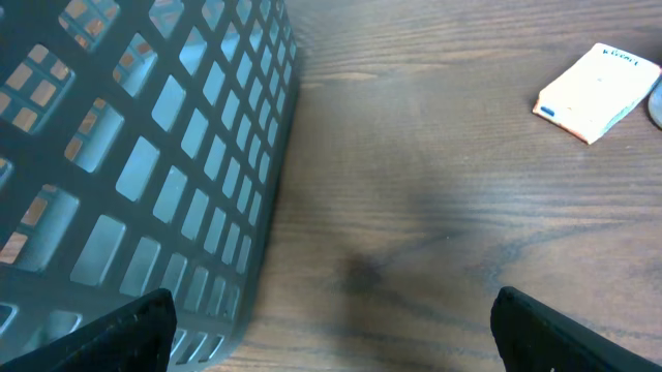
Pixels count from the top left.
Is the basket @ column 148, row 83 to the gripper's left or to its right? left
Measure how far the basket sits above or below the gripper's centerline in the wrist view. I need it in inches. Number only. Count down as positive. -2.0
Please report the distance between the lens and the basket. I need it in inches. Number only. 5.3
